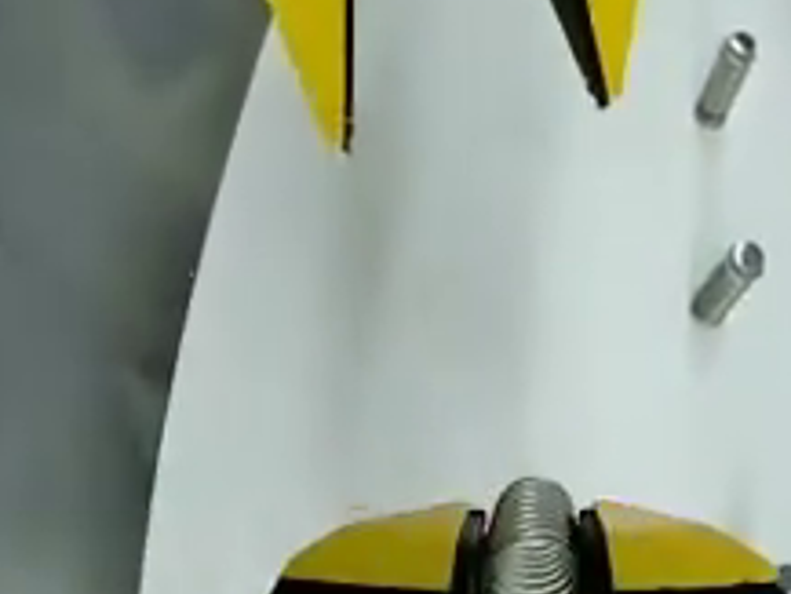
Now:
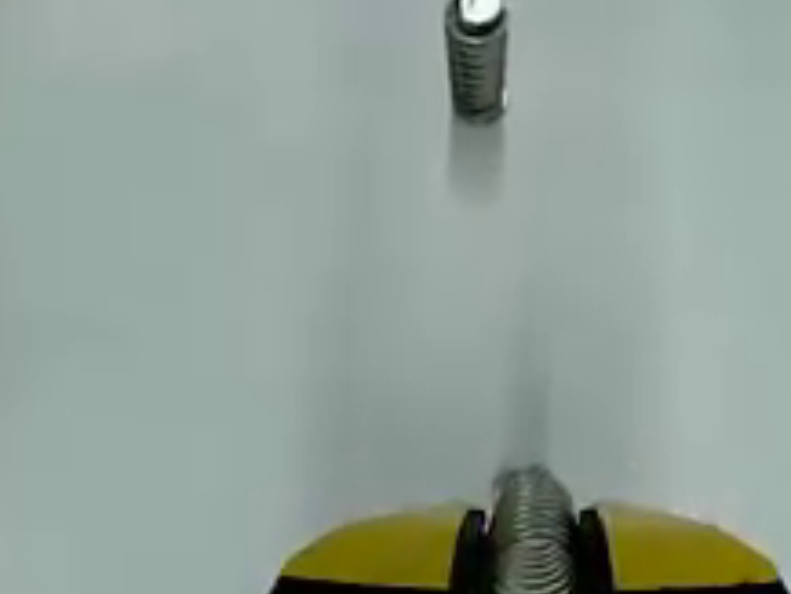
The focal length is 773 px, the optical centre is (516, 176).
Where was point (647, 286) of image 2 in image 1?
out of view
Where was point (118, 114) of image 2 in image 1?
[424, 289]
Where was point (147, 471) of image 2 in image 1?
hidden
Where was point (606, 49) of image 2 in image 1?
[789, 270]
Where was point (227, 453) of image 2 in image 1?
hidden
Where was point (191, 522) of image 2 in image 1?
out of view
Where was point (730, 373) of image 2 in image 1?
out of view
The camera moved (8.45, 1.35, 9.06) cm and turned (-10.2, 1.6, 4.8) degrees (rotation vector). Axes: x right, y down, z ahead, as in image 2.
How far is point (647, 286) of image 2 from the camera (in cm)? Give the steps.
In image 1: out of view, so can't triangulate
Estimated depth: about 21.7 cm
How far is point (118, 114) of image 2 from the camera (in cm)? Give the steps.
In image 1: (424, 289)
Lens distortion: too large to triangulate
Estimated depth: about 22.8 cm
